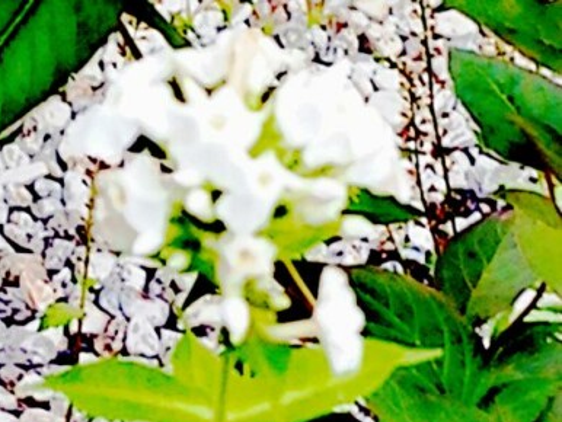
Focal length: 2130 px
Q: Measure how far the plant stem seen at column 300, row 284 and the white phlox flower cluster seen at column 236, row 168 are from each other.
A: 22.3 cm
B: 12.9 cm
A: B: 12.9 cm
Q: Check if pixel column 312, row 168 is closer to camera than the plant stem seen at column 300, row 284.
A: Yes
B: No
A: A: Yes
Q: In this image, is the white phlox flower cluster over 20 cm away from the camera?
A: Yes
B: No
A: A: Yes
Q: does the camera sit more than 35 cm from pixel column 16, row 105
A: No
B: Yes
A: B: Yes
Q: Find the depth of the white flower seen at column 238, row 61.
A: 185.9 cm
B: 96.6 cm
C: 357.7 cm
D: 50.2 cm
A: D: 50.2 cm
